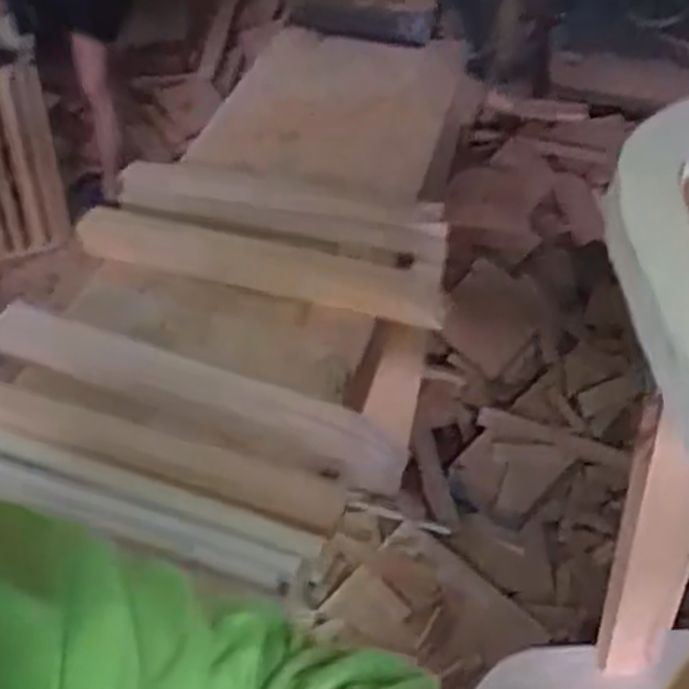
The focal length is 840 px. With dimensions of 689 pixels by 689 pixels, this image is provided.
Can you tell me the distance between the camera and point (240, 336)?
1.06 meters

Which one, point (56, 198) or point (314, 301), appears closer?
point (314, 301)

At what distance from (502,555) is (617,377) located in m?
0.45

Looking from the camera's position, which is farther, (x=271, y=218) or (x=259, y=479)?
(x=271, y=218)

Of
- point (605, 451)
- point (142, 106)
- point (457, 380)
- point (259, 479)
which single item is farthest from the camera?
point (142, 106)

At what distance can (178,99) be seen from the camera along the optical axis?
8.884 ft

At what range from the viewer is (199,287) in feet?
3.80

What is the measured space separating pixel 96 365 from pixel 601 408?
1083 millimetres

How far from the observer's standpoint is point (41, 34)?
2311 millimetres

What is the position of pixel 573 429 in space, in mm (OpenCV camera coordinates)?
(466, 173, 1716)

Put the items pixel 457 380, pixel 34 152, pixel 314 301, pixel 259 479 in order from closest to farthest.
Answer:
1. pixel 259 479
2. pixel 314 301
3. pixel 457 380
4. pixel 34 152

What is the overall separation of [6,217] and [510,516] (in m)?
1.63

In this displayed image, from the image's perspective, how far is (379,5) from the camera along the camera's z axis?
1.94 metres

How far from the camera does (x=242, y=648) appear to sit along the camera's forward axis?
295 millimetres

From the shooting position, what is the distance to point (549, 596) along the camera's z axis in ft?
5.33

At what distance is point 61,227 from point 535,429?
1452 mm

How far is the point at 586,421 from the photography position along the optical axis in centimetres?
172.0

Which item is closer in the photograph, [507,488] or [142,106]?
[507,488]

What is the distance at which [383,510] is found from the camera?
5.649 ft

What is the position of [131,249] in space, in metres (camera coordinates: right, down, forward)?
(-0.306, -0.136, 1.198)

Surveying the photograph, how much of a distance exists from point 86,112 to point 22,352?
1.64 meters

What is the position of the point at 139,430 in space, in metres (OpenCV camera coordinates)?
(-0.218, 0.091, 0.876)

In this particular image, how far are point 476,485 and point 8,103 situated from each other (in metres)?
1.56
